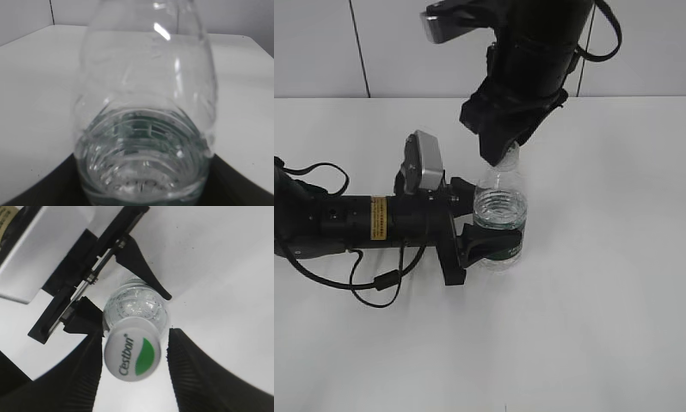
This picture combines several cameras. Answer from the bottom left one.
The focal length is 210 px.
Seen from the wrist camera, the cap located at column 132, row 354 is offset from the fingertips by 2 millimeters left.
